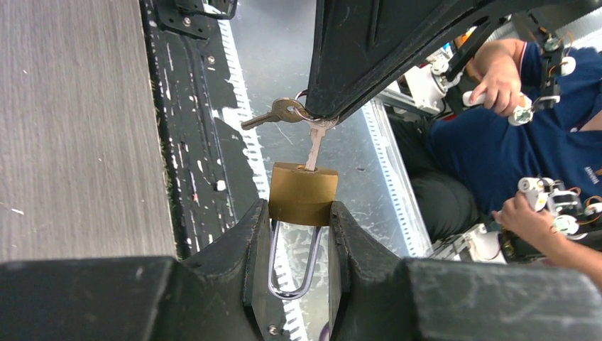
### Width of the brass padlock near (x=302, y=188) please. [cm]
The brass padlock near (x=302, y=188): about 2.9 centimetres.

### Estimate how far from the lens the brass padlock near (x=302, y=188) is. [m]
Approximately 0.137 metres.

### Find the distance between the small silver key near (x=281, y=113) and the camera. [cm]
That's 13.4 centimetres.

